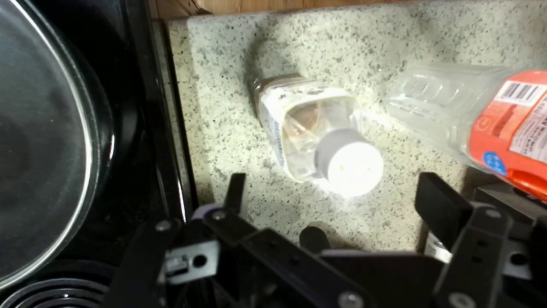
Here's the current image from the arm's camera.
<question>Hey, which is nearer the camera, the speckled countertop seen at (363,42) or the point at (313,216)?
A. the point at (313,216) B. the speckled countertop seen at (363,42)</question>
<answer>B</answer>
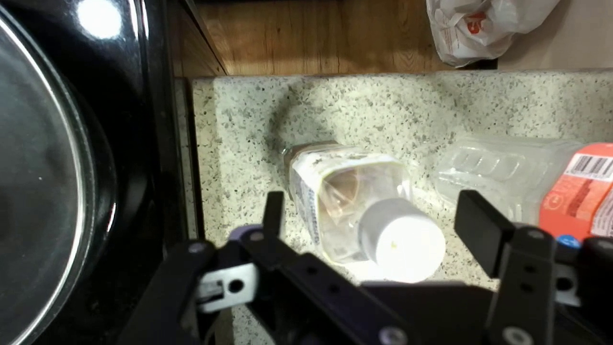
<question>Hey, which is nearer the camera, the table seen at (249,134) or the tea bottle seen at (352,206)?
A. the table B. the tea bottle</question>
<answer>B</answer>
